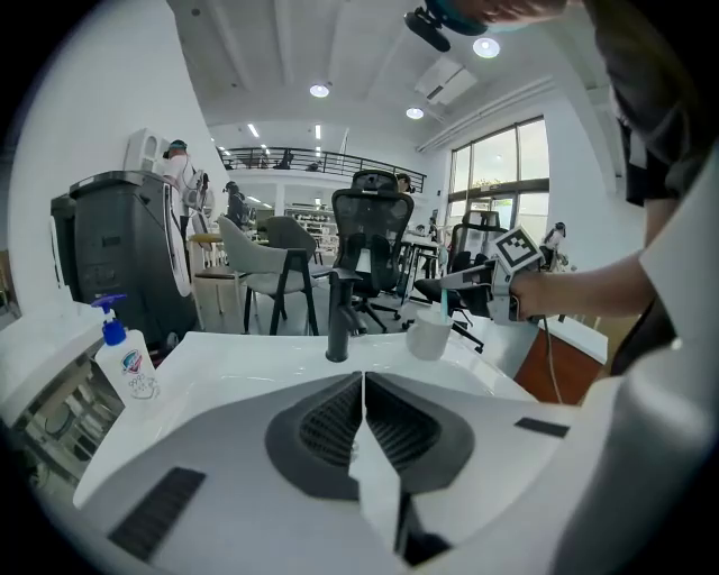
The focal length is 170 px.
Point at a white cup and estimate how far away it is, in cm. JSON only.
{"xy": [428, 336], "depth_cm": 32.1}
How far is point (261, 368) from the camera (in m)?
0.260
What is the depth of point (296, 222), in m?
1.006
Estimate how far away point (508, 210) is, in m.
3.041
